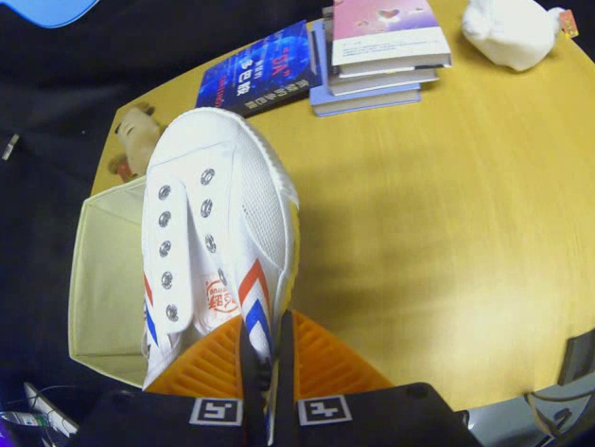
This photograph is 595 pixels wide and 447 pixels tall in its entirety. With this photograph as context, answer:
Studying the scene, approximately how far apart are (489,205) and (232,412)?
363 millimetres

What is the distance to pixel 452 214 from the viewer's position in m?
0.340

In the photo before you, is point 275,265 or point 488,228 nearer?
point 275,265

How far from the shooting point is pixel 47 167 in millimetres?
894

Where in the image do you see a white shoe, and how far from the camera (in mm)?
[215,218], 142 mm

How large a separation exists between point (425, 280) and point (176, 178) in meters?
0.290

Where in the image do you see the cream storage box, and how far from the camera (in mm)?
(111, 283), 404 mm

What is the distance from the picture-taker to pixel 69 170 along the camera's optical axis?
974 millimetres

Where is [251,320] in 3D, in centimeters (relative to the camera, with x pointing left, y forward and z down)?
(1.9, 12.4, 4.7)

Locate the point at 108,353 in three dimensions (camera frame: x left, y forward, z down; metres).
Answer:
(0.271, 0.361, 0.232)

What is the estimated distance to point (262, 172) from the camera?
0.468 ft

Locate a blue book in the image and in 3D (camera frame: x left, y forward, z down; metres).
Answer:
(262,69), at (0.056, 0.470, -0.301)

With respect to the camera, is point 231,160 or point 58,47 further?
point 58,47

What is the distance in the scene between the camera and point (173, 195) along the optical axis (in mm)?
155

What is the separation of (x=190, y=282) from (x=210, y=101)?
49.9 centimetres

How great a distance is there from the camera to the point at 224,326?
0.415 feet

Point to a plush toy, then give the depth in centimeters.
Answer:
(137,136), 56.8 centimeters

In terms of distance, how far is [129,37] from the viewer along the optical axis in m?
0.588

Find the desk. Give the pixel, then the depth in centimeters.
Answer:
(488, 238), 31.1 centimeters

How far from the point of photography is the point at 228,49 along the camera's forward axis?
691 millimetres

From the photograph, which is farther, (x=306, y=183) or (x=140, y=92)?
(x=140, y=92)

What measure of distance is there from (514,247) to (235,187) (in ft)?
1.055
